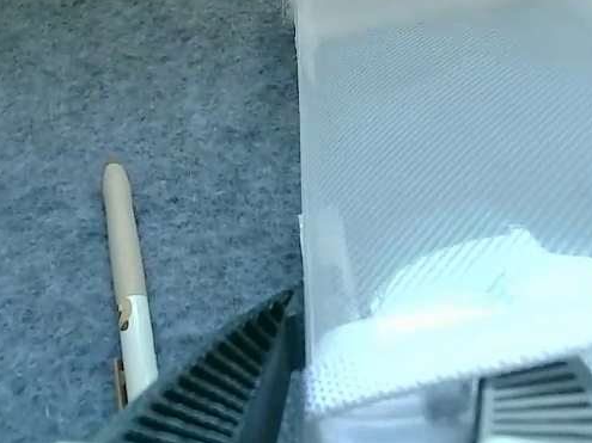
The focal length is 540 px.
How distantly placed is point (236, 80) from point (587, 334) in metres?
0.204

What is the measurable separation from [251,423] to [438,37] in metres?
0.211

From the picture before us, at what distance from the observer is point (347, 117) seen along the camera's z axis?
0.232 meters

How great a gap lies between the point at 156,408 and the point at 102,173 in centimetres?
17.1

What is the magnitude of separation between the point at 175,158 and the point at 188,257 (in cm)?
5.1

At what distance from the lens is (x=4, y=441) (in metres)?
0.186

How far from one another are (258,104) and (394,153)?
70mm

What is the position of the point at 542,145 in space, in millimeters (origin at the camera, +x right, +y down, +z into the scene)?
(96, -30, 207)

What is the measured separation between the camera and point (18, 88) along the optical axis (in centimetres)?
27.6

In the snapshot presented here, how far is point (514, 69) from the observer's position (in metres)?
0.230

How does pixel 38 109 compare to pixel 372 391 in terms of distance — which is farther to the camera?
pixel 38 109

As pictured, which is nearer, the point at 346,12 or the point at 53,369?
the point at 53,369

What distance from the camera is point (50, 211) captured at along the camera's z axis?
0.233m

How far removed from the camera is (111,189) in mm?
224

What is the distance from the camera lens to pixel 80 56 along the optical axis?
0.282 meters

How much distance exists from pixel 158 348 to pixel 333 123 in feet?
0.376

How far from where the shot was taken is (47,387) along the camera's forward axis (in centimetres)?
19.3

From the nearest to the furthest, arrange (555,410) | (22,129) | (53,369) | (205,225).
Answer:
(555,410) < (53,369) < (205,225) < (22,129)

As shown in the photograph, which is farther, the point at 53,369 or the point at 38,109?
the point at 38,109

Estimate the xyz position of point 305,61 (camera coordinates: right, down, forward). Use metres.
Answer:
(0.005, -0.076, 0.256)

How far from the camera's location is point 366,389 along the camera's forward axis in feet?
0.308

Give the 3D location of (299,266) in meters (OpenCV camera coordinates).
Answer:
(0.001, 0.017, 0.205)

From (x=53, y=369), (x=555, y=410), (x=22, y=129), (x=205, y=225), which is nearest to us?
(x=555, y=410)
